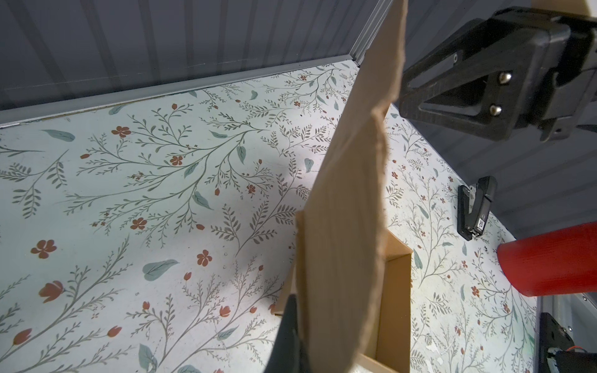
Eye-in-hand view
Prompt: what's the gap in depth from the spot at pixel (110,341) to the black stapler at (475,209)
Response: 0.264m.

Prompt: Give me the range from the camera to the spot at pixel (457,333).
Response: 0.334m.

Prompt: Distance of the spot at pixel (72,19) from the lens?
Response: 0.235m.

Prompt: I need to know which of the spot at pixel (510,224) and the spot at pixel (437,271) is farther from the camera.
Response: The spot at pixel (510,224).

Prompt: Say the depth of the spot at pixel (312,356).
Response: 0.062m.

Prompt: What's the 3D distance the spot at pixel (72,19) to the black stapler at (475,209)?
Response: 0.711m.

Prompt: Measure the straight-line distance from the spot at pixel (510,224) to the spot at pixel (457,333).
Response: 0.441m.

